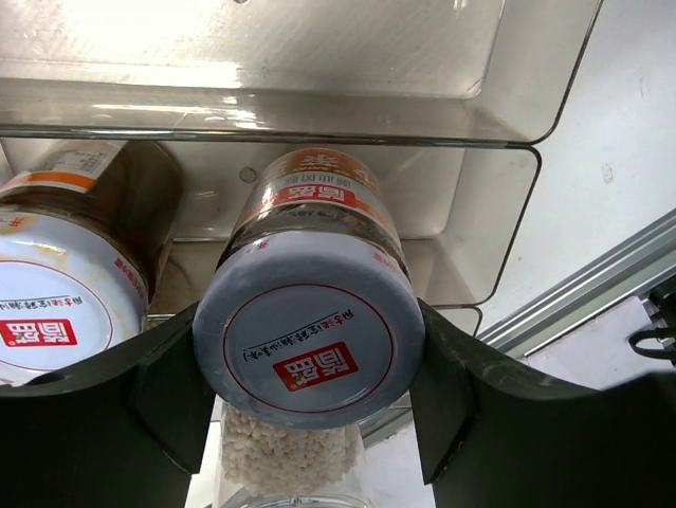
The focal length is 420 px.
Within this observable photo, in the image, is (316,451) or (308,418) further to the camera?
(316,451)

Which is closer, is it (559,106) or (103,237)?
(103,237)

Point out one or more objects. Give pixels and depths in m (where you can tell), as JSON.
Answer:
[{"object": "clear tray", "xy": [316, 116]}, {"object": "red-marked lid", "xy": [309, 328], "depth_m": 0.104}]

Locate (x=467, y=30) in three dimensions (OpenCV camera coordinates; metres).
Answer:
(0.057, -0.100, 0.186)

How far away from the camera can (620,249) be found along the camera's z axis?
0.276 metres

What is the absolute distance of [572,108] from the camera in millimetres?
214

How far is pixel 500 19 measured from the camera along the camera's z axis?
185 millimetres

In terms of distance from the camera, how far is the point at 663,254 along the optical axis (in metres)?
0.284

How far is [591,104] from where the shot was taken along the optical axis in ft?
0.703

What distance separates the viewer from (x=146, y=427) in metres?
0.084

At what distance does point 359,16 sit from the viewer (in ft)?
0.578

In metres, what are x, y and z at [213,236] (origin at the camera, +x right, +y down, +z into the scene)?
(-0.068, -0.009, 0.224)

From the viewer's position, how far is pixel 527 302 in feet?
0.958

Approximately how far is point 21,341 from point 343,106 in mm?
150

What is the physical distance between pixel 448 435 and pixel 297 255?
0.052 m

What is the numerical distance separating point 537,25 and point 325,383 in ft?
0.578

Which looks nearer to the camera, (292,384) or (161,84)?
(292,384)

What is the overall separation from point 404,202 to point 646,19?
138 mm
